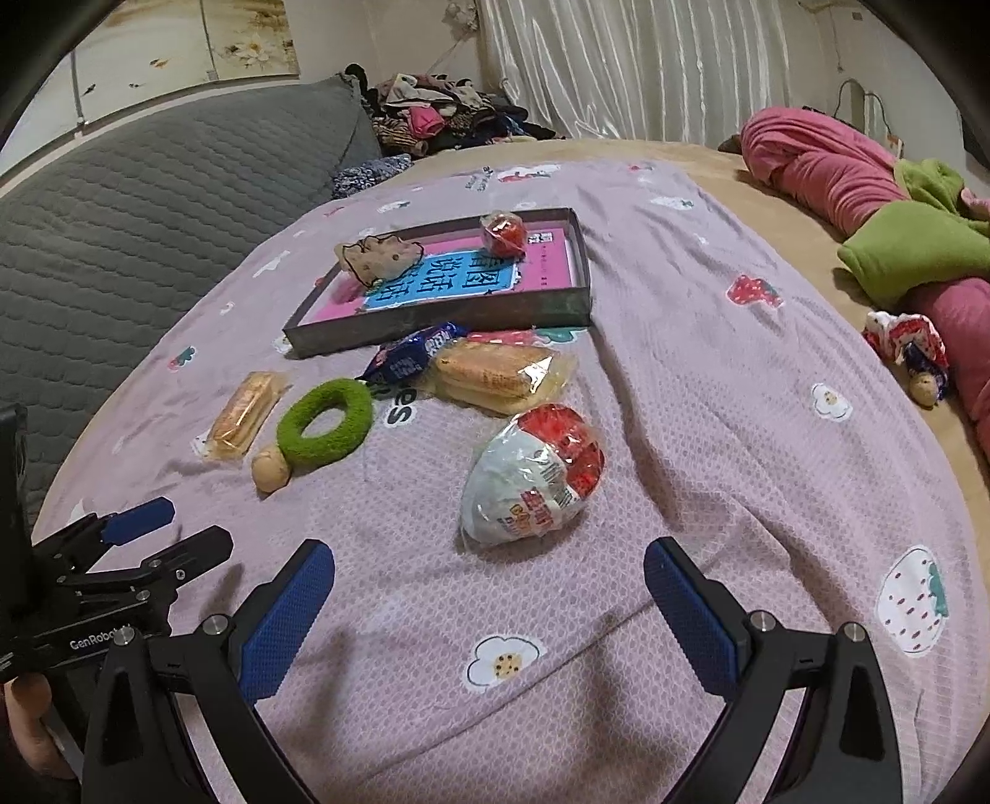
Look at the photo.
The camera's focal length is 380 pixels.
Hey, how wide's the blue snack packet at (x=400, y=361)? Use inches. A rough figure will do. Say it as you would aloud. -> one inch
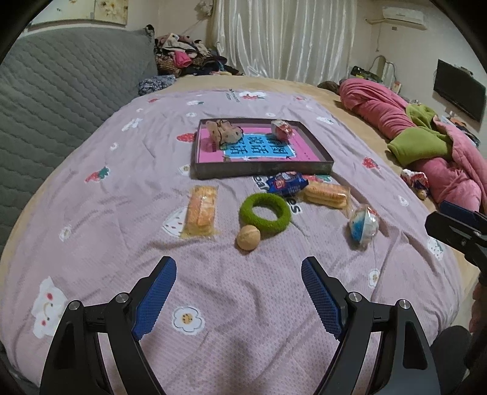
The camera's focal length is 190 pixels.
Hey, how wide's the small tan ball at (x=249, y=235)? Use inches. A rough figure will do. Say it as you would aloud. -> one inch
